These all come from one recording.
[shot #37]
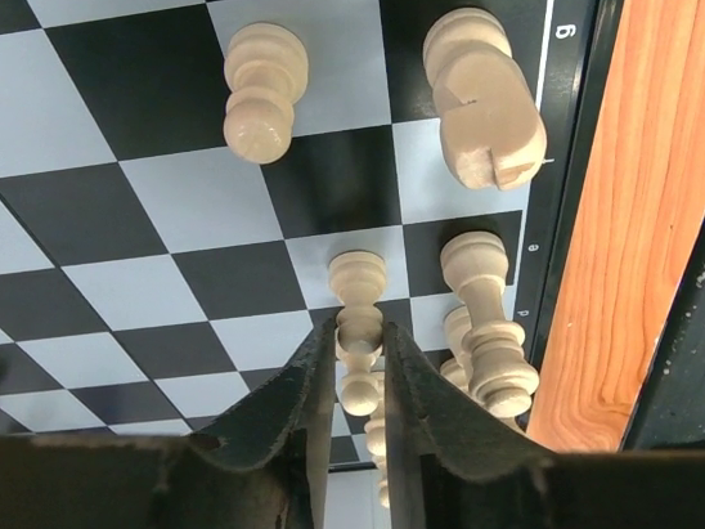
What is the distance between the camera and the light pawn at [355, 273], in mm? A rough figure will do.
150 millimetres.
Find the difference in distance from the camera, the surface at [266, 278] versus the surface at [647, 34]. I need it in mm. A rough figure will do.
35 millimetres.
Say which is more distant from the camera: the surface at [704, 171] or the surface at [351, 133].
The surface at [704, 171].
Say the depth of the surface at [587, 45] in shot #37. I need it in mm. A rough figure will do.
111 millimetres.
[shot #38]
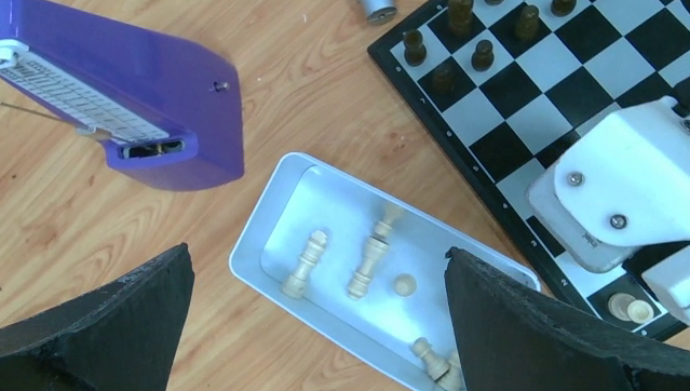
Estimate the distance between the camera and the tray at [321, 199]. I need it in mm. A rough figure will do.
375 millimetres.
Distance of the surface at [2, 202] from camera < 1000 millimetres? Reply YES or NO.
YES.
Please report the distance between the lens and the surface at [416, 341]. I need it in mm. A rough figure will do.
344 millimetres.
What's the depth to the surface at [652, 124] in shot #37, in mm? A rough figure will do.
146 millimetres.
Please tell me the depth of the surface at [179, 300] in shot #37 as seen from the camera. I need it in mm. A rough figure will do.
167 millimetres.
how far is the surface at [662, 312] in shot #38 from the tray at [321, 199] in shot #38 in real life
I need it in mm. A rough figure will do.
243 millimetres.
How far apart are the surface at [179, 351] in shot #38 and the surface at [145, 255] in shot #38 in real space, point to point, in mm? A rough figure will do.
90 millimetres.
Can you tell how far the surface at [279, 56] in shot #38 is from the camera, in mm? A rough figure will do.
399 millimetres.
